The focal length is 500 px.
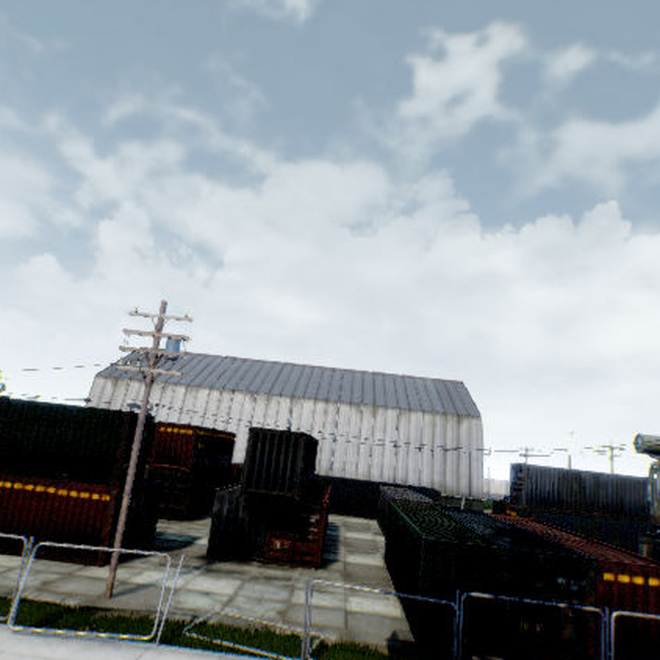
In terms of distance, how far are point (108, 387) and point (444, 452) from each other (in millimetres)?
41468

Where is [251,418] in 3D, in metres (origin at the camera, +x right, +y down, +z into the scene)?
(-9.48, 11.15, 59.71)

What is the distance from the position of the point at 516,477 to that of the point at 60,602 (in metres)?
29.7

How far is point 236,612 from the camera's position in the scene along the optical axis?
51.5 feet

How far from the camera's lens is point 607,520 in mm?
33078

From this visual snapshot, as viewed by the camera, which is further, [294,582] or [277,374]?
[277,374]

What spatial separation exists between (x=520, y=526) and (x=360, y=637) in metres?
11.6

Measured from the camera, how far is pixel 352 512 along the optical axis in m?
43.2

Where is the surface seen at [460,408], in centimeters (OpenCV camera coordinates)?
(1621, 1037, 6176)

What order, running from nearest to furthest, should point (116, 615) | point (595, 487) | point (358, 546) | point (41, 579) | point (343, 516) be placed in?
point (116, 615) → point (41, 579) → point (358, 546) → point (595, 487) → point (343, 516)

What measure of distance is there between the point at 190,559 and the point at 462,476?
136 ft

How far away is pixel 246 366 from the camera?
70317 millimetres

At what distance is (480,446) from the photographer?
5818 cm

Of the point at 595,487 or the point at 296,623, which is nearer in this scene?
the point at 296,623

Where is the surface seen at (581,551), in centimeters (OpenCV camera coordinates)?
(875, 787, 1717)

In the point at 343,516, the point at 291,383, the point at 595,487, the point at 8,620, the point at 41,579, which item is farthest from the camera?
the point at 291,383

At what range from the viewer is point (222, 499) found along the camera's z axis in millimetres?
23358

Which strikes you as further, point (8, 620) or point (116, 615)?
point (116, 615)

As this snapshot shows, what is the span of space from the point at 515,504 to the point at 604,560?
21.1 meters

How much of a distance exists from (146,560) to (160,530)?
23.1 feet

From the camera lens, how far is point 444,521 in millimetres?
21564

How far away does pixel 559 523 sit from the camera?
1216 inches

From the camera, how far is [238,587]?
18.4 meters
